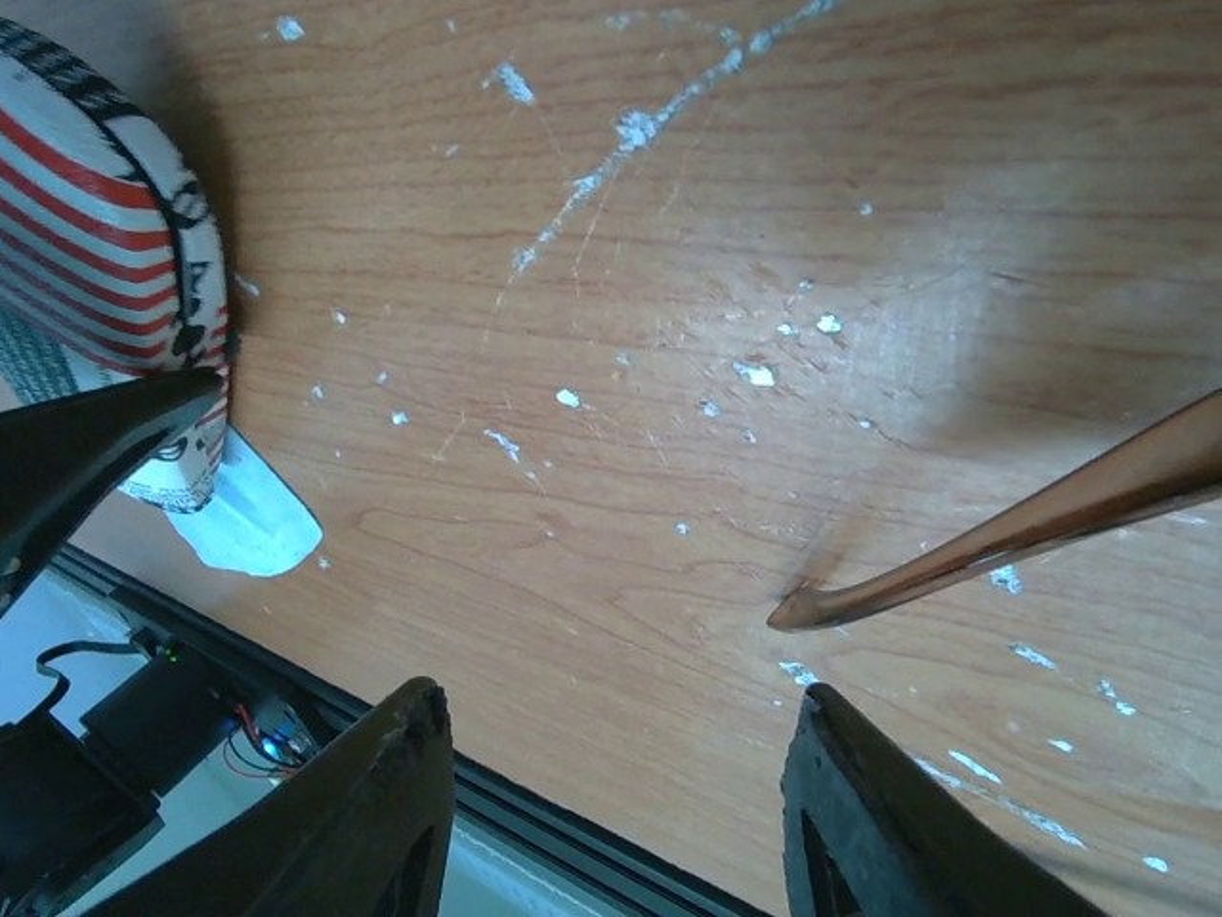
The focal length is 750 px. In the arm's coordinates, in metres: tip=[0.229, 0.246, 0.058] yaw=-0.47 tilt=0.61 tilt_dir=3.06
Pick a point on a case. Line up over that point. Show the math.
Case: at (105, 211)
Where the gripper would land: (782, 487)
Error right in the picture ≈ -0.125 m
Error up in the picture ≈ 0.035 m
Picture right, in the arm's axes = (cos(yaw), sin(yaw)) = (cos(-0.47), sin(-0.47)) = (0.892, -0.453)
Picture up, in the arm's axes = (-sin(yaw), cos(yaw)) = (0.453, 0.892)
Move = error right × picture right + error up × picture up = -0.125 × (0.892, -0.453) + 0.035 × (0.453, 0.892) = (-0.096, 0.088) m
New position = tip + move = (0.229, 0.246) + (-0.096, 0.088) = (0.133, 0.334) m
Distance to move = √((-0.096)² + 0.088²) = 0.130 m
Lined up before the move (within 0.02 m)? 0.130 ≥ 0.02, so no
